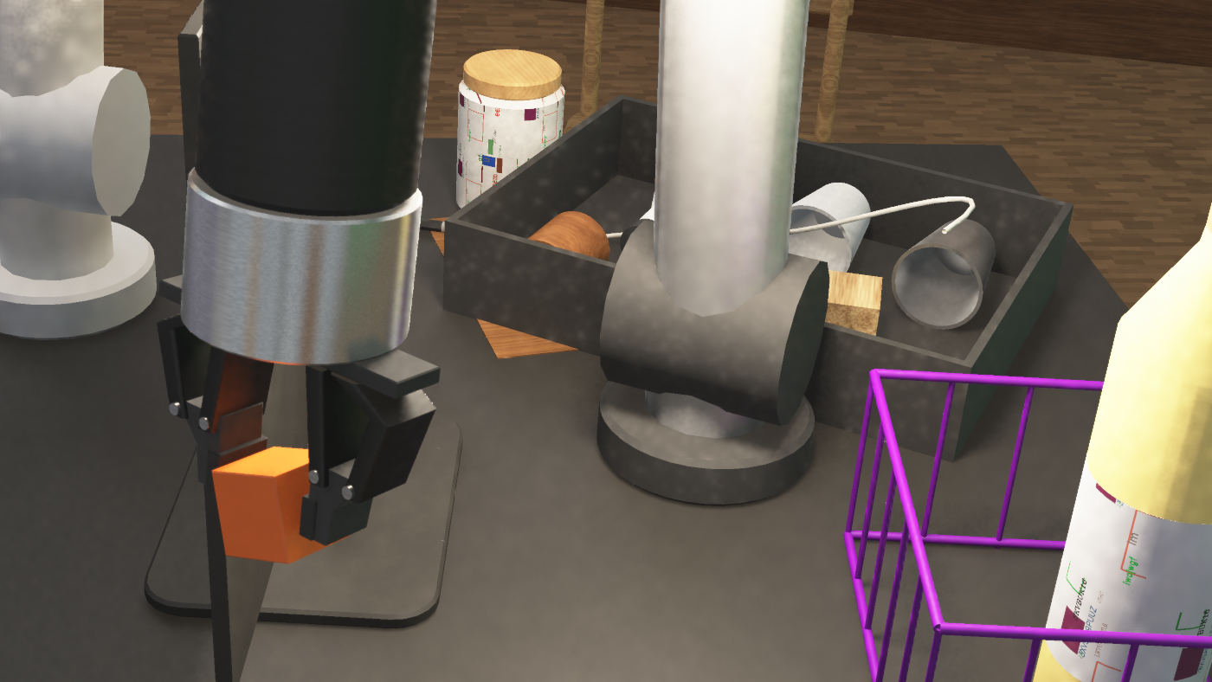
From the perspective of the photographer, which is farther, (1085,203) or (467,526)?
(1085,203)

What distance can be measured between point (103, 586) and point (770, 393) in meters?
0.41

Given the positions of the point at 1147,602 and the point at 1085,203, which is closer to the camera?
the point at 1147,602

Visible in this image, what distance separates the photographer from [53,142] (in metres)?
1.19

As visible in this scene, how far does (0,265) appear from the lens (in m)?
1.27

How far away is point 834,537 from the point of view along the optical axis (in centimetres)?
110.7

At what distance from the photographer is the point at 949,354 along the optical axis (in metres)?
1.32

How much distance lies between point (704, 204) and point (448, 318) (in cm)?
34.0

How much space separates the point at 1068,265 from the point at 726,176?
1.792 ft

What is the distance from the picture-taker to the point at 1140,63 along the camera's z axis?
460.1 cm

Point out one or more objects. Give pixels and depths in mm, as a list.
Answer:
- jar (505, 116): 1407 mm
- block (265, 505): 600 mm

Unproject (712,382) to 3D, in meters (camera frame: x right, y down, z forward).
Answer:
(0.067, 0.026, 1.099)

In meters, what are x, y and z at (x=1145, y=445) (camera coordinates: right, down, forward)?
(0.265, 0.051, 0.863)

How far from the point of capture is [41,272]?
1.26 m

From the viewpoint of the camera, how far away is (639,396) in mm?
1173

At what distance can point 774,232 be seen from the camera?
106.2cm

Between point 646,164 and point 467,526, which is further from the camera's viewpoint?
point 646,164

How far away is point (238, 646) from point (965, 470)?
550 millimetres
